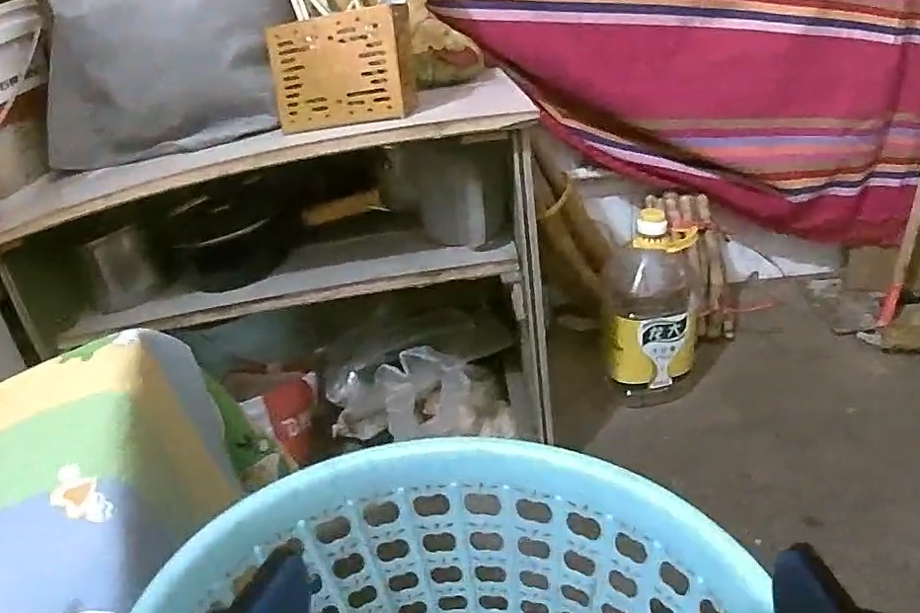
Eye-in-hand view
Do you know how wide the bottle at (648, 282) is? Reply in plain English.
The bottle at (648, 282) measures 14.9cm across.
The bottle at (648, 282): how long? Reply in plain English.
Physically, the bottle at (648, 282) is about 33.5cm in length.
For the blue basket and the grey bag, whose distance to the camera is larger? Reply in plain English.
Of the blue basket and the grey bag, the one with the larger depth is the grey bag.
